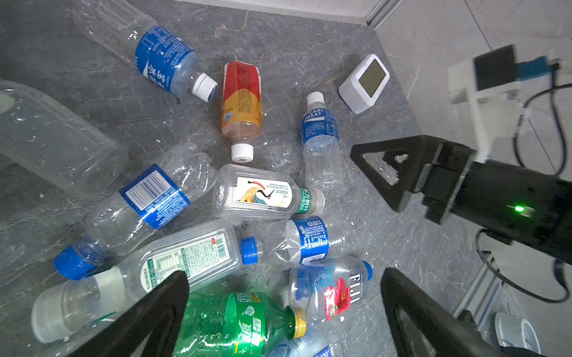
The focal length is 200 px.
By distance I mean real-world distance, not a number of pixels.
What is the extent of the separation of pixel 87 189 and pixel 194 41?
260 millimetres

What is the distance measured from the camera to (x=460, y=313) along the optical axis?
443 millimetres

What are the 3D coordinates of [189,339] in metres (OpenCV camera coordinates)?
(-0.090, 0.149, 0.186)

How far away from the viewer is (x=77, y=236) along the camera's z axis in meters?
0.21

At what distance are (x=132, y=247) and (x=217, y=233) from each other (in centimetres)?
7.8

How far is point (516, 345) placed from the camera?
1.436 ft

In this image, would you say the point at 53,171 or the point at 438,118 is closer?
the point at 53,171

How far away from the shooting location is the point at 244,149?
27.2 cm

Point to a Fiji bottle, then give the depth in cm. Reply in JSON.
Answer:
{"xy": [328, 290], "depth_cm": 23.5}

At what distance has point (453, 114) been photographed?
55.3 cm

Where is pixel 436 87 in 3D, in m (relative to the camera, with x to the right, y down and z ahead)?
(0.428, -0.218, 0.567)

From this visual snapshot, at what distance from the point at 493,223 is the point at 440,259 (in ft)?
1.23

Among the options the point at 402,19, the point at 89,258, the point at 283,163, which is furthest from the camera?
the point at 402,19

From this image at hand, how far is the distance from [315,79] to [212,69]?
0.710 feet

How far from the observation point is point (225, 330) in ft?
0.64

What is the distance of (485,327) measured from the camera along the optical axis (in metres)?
0.46

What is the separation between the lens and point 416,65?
590mm

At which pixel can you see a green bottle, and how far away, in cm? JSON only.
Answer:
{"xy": [235, 321], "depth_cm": 20.1}

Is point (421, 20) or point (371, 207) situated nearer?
point (371, 207)
